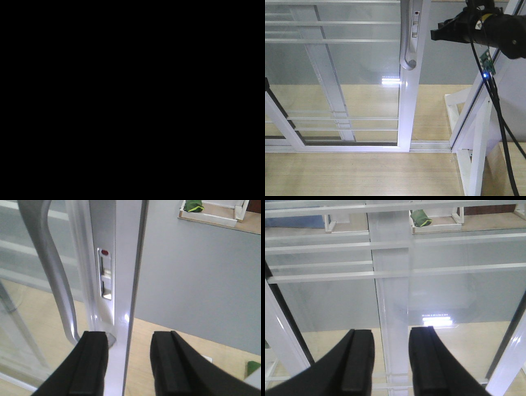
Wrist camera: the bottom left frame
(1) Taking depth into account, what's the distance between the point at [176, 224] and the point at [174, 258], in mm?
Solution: approx. 619 millimetres
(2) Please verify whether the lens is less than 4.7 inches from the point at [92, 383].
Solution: yes
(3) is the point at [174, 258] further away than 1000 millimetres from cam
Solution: yes
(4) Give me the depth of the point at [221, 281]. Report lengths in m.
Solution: approx. 1.658 metres
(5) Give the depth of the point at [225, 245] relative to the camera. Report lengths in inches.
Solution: approx. 79.2 inches
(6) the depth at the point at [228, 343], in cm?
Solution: approx. 127.4 centimetres
